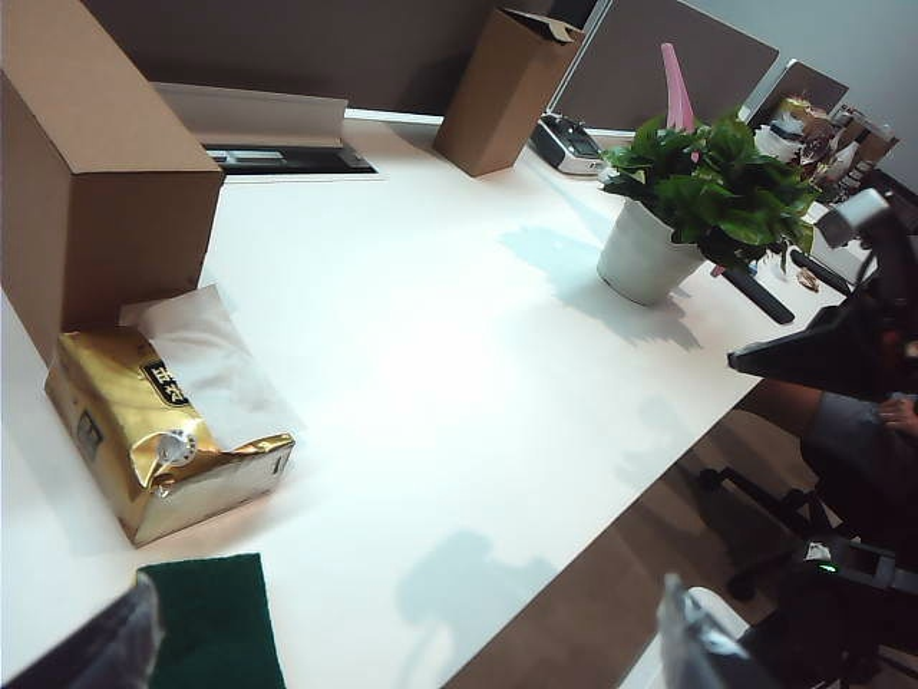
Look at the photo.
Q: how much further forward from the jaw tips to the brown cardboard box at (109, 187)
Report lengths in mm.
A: 307 millimeters
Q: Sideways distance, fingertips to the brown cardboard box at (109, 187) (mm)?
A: 202 millimeters to the left
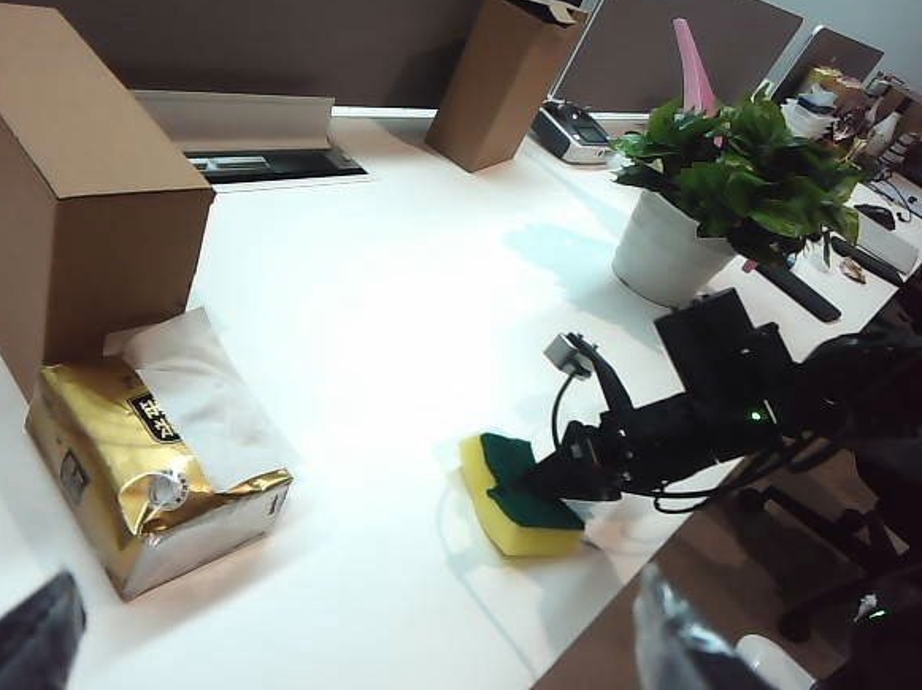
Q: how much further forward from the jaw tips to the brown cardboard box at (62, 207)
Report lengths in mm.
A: 289 millimeters
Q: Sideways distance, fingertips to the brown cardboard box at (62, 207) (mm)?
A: 183 millimeters to the left
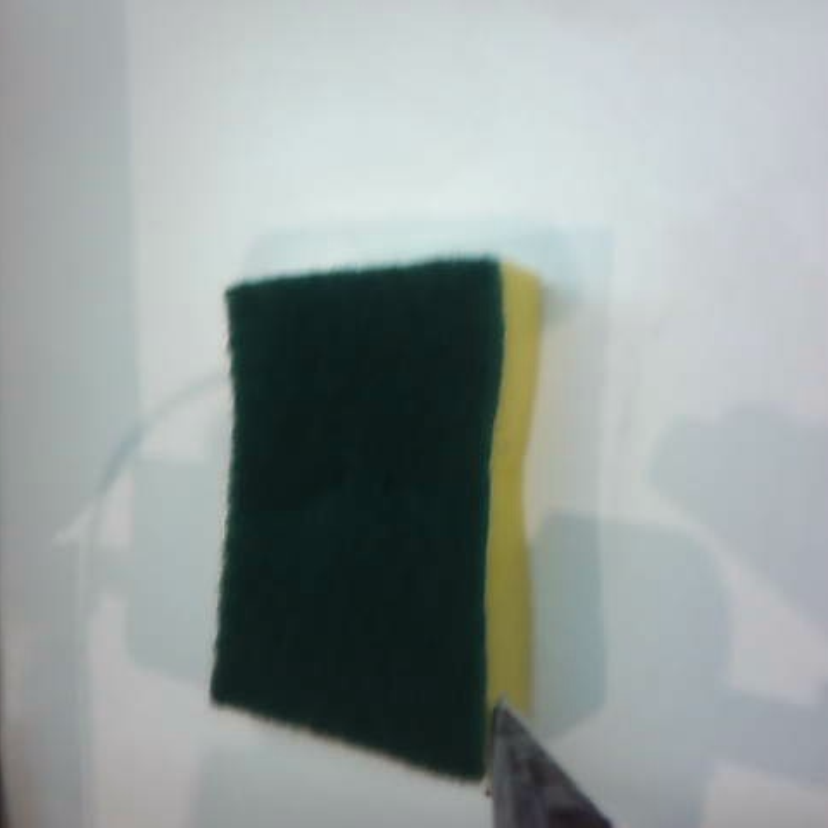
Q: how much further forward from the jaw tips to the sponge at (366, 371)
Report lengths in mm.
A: 93 millimeters
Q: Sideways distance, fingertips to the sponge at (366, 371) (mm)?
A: 20 millimeters to the right
